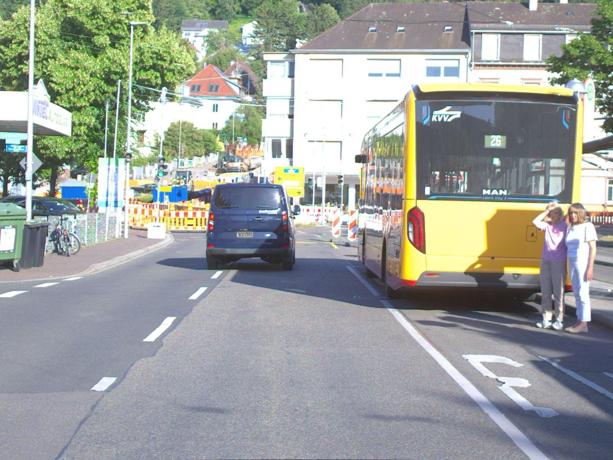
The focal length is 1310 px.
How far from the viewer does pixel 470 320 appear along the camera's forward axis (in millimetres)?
18015

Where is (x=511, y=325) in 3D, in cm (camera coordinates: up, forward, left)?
(-125, 1744, -272)

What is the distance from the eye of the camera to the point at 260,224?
95.0ft

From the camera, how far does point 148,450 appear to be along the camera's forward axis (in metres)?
8.40

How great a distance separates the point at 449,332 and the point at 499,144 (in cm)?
332

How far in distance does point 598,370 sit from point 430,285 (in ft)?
19.3

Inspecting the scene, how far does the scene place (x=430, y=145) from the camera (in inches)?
724

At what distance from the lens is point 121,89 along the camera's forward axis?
200 ft

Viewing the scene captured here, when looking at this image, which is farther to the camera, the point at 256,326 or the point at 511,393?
the point at 256,326

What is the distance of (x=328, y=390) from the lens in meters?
11.1

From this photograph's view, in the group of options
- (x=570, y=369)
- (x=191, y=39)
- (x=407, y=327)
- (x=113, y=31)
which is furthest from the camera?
(x=191, y=39)

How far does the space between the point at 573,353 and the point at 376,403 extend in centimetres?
442

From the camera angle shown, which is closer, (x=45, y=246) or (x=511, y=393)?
(x=511, y=393)

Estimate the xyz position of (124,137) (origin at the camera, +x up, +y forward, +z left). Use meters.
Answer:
(4.35, 61.70, 8.58)

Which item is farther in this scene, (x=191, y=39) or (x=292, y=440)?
(x=191, y=39)

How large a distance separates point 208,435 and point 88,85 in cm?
5160

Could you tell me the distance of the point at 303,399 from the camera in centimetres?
1063

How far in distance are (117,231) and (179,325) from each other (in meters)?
29.5

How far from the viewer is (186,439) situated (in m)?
8.67

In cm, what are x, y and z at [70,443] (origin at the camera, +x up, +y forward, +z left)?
(-137, 848, 152)

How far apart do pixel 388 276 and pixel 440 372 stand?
35.0 feet

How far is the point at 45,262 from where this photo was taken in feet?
96.7

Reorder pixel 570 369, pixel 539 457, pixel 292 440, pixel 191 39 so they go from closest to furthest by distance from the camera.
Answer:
1. pixel 539 457
2. pixel 292 440
3. pixel 570 369
4. pixel 191 39
